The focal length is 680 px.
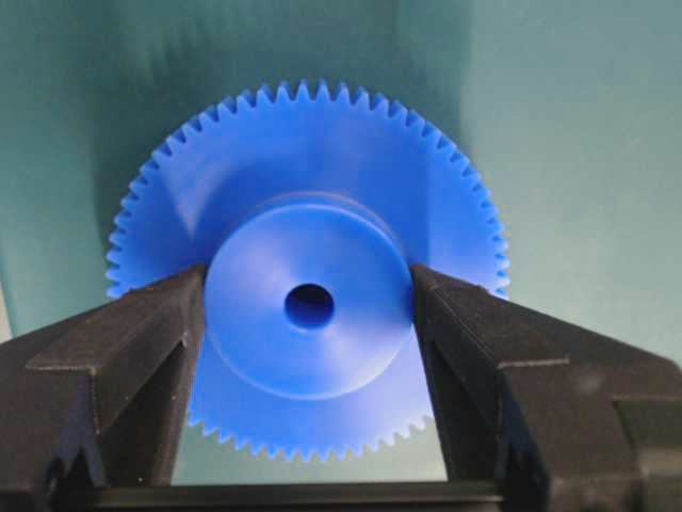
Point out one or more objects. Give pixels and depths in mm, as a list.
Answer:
- small gear (321, 250): 155 mm

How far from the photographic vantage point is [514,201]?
186 millimetres

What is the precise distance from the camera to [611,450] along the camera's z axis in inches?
3.24

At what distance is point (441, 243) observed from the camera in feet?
0.555

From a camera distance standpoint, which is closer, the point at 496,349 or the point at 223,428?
the point at 496,349

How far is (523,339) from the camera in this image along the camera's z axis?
0.109 metres

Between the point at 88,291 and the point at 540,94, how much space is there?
0.135 meters

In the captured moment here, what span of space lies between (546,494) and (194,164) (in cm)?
11.2

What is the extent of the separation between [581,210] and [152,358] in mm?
123

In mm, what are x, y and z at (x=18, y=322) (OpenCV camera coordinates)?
(-90, 21, 195)

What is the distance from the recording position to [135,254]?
16.8cm

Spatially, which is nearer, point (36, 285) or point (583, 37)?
point (583, 37)

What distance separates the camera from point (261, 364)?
16.5 centimetres

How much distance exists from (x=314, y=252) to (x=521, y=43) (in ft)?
0.248

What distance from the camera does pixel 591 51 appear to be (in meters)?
0.172

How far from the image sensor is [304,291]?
17.2 centimetres

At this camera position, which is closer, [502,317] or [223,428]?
[502,317]

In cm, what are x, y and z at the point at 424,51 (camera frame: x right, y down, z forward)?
(2.4, -5.1, 17.2)
